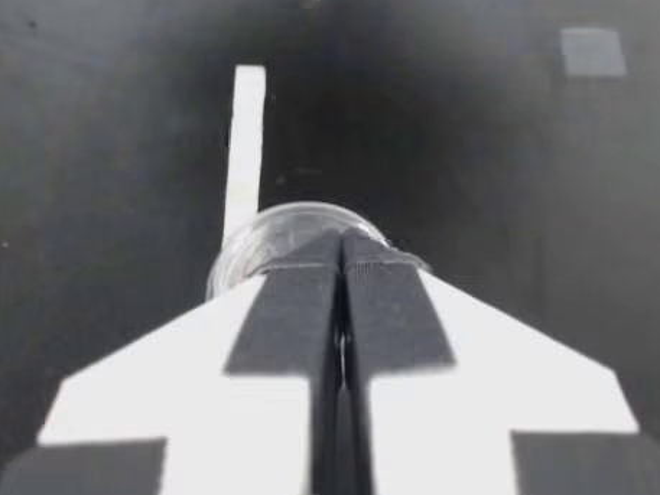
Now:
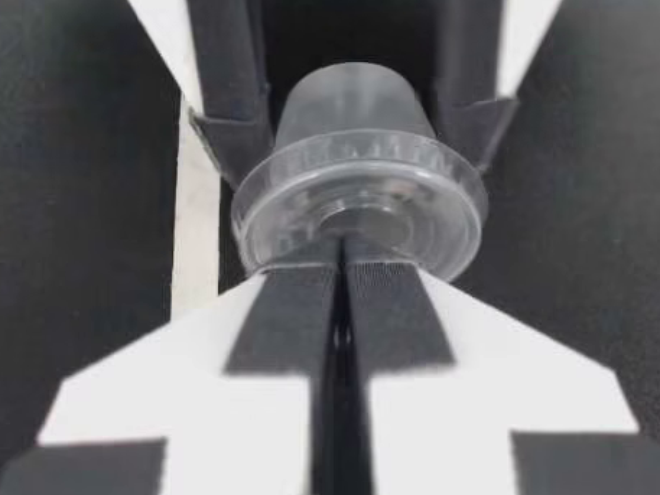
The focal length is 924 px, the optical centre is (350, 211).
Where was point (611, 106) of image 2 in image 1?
[566, 270]
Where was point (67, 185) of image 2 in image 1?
[128, 326]
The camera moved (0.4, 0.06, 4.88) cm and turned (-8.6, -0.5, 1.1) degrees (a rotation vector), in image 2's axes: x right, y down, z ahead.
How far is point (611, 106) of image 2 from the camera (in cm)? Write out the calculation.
Same point in image 1: (566, 270)
Lens distortion: small
Without the rotation = (566, 270) rotated by (8.6, 0.5, -1.1) degrees = (575, 127)
Disparity in x = 575 - 611 = -36 px
Pixels from centre = 575 - 350 = 225 px
Depth = (focal length * move right - pixels from centre * move ahead) / disparity = (924 * 0.4 - 225 * 4.88) / (-36) = (369.6 - 1098) / (-36) = -728.4 / (-36) = 20.2 cm
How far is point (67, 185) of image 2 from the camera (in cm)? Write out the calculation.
Same point in image 1: (128, 326)
Lens distortion: small
Without the rotation = (128, 326) rotated by (8.6, 0.5, -1.1) degrees = (139, 191)
Disparity in x = 139 - 67 = 72 px
Pixels from centre = 139 - 350 = -211 px
Depth = (focal length * move right - pixels from centre * move ahead) / disparity = (924 * 0.4 - (-211) * 4.88) / 72 = (369.6 - (-1029.68)) / 72 = 1399.28 / 72 = 19.4 cm
